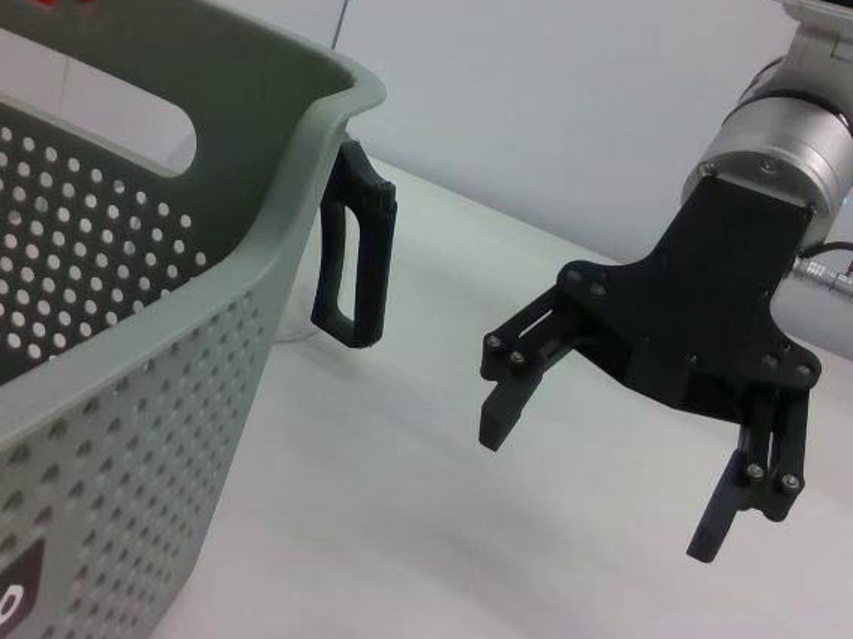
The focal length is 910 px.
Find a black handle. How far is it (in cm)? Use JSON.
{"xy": [354, 186], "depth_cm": 46.2}
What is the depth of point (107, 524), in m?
0.215
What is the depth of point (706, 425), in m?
0.596
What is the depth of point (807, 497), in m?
0.552
